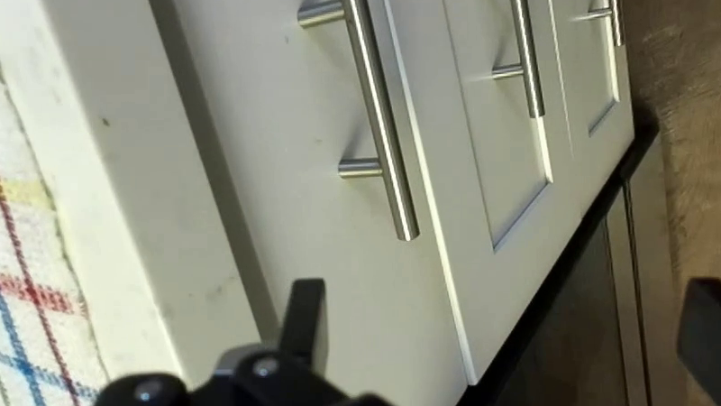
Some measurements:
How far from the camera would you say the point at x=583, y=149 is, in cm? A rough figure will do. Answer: 70cm.
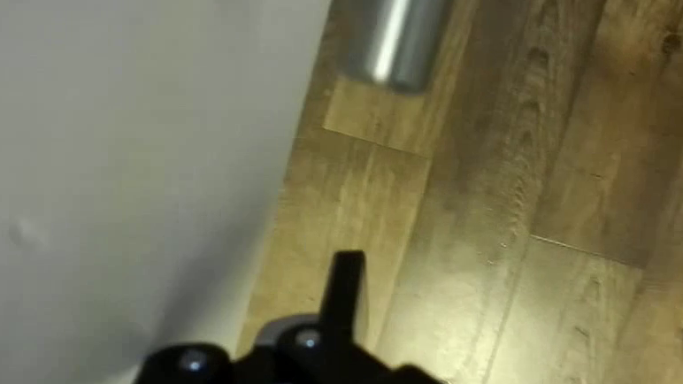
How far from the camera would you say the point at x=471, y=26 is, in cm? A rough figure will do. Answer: 85cm.
